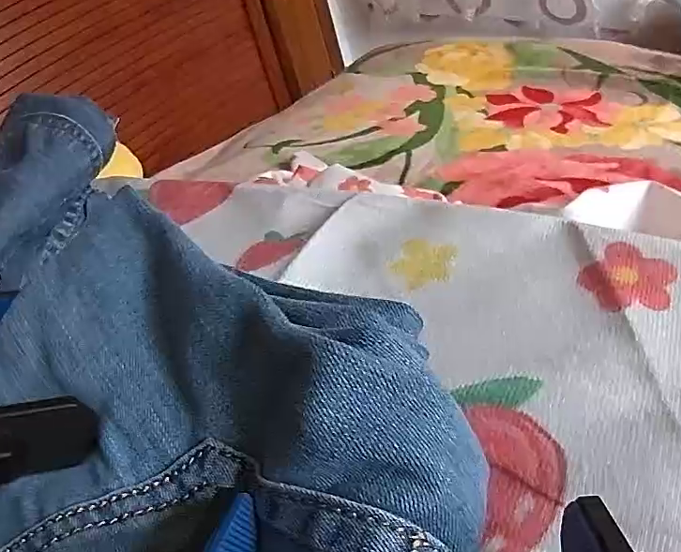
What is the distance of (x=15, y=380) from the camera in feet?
0.378

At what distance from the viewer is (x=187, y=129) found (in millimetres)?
1021

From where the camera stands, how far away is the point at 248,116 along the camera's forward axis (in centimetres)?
114.4

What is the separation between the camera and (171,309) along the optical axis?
0.415ft

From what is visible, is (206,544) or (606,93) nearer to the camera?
(206,544)

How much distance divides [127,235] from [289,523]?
3.16 inches

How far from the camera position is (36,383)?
4.53 inches

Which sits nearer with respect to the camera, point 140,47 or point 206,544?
point 206,544

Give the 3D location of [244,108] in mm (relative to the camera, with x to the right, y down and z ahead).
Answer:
(-196, -339, 1132)

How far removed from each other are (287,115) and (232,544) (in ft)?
3.436

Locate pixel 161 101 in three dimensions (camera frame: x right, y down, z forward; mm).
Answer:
(-315, -310, 963)

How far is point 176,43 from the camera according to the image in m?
0.964

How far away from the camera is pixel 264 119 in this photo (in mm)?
1126

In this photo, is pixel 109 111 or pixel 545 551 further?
pixel 109 111

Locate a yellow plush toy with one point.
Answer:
(125,157)

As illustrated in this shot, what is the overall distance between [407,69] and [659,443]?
3.606 feet

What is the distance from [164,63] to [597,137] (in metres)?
0.724

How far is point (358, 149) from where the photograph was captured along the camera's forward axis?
88.8 centimetres
